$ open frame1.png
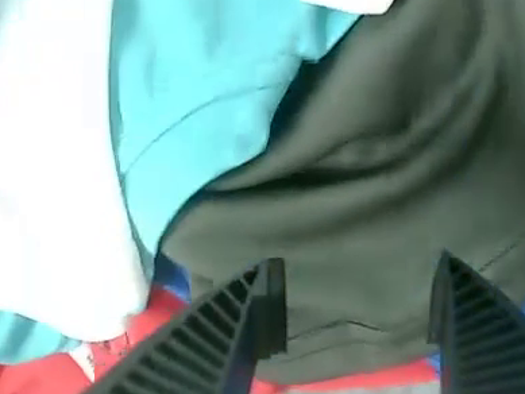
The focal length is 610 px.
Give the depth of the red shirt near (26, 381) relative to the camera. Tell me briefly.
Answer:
It's roughly 26.6 cm from the lens.
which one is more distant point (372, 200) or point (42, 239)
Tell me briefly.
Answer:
Point (42, 239) is further.
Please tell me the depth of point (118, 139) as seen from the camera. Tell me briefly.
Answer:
19.7 cm from the camera.
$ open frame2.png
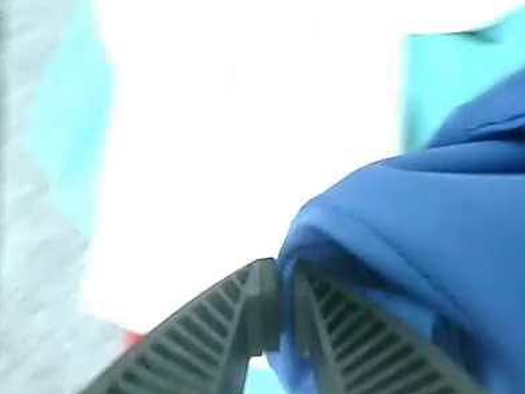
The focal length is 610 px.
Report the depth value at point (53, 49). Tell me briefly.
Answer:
Roughly 36.7 cm.
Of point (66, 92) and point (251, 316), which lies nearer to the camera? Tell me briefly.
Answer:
Point (251, 316), it seems.
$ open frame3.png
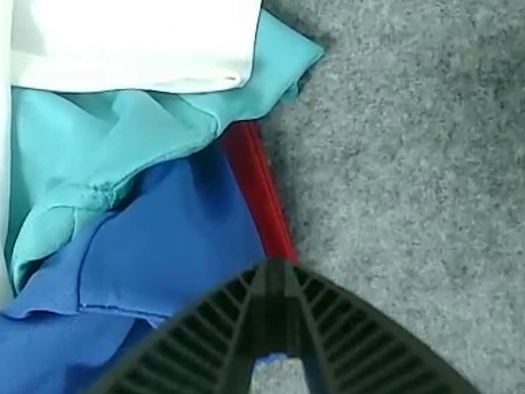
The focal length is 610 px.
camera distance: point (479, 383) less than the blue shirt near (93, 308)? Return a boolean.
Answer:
false
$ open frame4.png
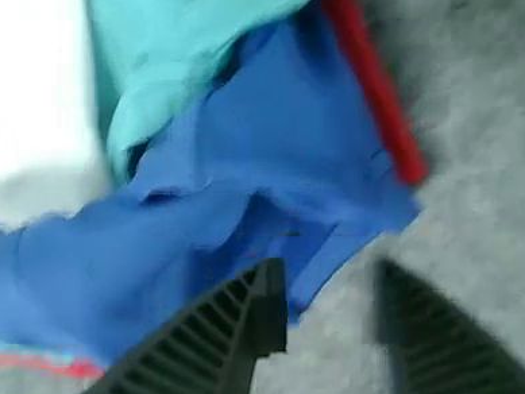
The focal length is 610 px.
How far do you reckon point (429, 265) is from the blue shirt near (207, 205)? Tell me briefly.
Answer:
roughly 10.2 cm
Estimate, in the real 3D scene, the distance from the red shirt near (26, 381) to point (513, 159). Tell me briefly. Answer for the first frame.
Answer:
Straight line: 21.3 cm.
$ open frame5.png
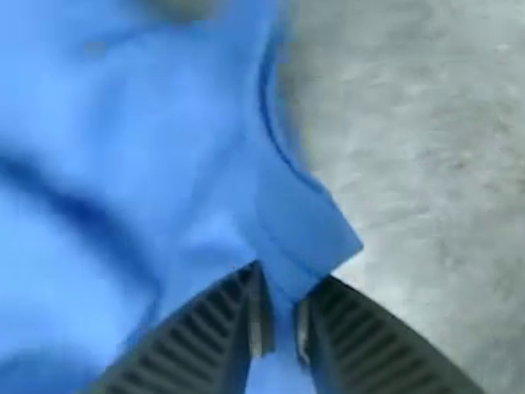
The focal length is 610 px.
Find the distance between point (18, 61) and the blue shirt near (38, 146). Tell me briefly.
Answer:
Looks like 2.8 cm.
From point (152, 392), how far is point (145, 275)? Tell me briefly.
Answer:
About 12.7 cm.
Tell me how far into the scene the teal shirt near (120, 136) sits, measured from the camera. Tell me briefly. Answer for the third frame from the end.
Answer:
Close to 21.4 cm.
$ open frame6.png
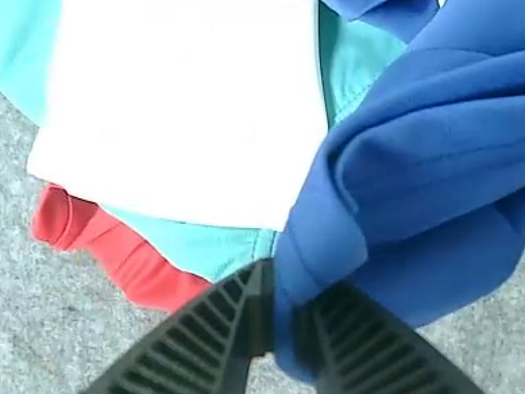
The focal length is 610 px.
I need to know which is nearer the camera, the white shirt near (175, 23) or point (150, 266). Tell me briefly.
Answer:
The white shirt near (175, 23) is closest.
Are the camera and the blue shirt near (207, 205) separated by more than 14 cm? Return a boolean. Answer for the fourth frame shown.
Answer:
true
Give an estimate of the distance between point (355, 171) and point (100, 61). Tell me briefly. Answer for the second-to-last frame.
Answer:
It's about 9.3 cm.
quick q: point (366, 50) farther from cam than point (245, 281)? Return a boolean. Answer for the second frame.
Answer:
true
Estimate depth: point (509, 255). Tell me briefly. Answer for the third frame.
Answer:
It's 24.0 cm away.
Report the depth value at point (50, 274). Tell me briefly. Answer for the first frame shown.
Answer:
Somewhere near 21.3 cm.
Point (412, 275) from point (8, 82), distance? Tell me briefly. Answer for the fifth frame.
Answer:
Close to 15.6 cm.
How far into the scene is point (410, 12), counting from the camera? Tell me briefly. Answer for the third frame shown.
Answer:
It's 24.6 cm away.
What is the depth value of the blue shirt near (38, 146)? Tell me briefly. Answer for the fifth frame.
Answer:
Looks like 21.3 cm.
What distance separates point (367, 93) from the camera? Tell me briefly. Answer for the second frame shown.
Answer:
Somewhere near 21.8 cm.
